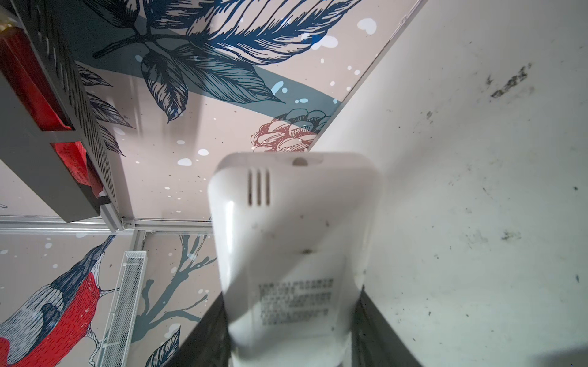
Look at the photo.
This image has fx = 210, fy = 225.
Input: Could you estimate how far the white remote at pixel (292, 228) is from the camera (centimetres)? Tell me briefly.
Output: Approximately 6.2 cm.
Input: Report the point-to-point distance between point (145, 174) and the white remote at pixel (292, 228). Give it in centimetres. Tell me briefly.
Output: Somewhere around 59.3 cm.
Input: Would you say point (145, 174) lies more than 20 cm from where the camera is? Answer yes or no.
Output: Yes
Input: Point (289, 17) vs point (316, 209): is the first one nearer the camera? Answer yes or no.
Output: No
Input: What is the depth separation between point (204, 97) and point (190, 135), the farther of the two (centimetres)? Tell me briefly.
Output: It's 6.8 cm farther away.
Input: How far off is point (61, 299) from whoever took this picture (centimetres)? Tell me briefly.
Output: Point (61, 299) sits about 56.1 cm away.
